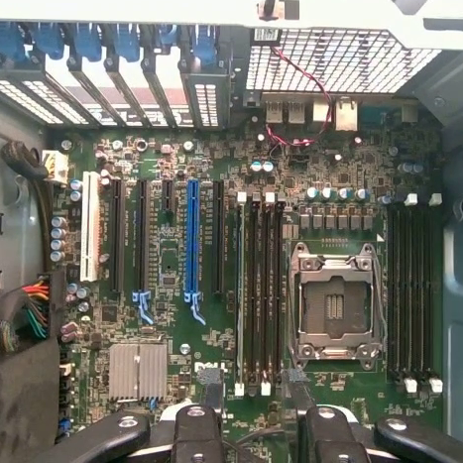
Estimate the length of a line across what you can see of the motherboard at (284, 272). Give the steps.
True span ~ 30.5 cm
Edges: (68, 283), (442, 265)
Apparent span = sqrt((442 - 68)**2 + (283 - 265)**2) = 374 px
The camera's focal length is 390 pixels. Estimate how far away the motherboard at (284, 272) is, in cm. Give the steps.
Depth = focal length * true span / apparent span = 390 * 30.5 / 374 = 31.8 cm
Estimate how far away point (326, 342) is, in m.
0.312
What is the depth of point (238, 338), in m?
0.309
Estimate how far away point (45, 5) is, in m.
0.172
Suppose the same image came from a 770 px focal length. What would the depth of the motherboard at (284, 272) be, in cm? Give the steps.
Depth = focal length * true span / apparent span = 770 * 30.5 / 374 = 62.8 cm
